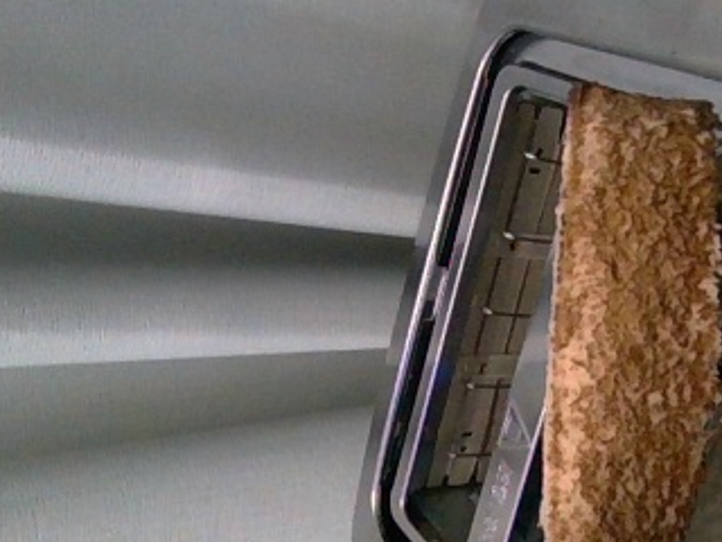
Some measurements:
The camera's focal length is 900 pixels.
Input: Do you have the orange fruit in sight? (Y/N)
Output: N.
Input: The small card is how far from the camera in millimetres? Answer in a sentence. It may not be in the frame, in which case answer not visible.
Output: not visible
Input: Tell me the distance from the viewpoint to the bread. Answer in millimetres. Tell me briefly. It may not be in the frame, in which case answer not visible.
Output: Somewhere near 80 mm.
